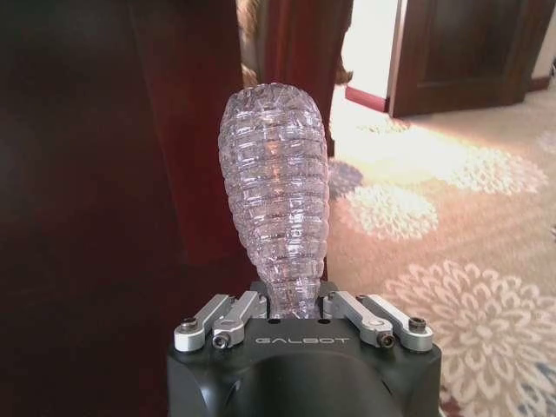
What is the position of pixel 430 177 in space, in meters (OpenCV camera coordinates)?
(0.599, -0.125, 1.291)

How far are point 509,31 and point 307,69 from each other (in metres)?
2.03

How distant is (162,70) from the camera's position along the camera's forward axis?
0.62m

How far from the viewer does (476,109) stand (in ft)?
6.37

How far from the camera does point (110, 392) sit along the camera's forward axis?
1.887 feet

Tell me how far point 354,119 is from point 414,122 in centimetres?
32.1

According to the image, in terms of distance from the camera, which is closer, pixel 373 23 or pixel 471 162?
pixel 471 162

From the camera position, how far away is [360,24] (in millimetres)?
1993

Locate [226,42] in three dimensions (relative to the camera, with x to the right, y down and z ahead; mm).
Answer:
(-89, -315, 633)

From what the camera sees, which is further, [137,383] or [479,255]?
[479,255]

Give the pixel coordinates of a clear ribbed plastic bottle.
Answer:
(276, 192)

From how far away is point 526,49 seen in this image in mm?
1827

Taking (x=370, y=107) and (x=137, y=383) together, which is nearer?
(x=137, y=383)

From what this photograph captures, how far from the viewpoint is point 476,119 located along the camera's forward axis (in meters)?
1.81

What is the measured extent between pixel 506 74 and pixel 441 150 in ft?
2.75

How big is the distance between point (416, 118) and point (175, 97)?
1570 millimetres

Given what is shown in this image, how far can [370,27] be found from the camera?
1907mm

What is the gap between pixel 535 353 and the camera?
26.46 inches
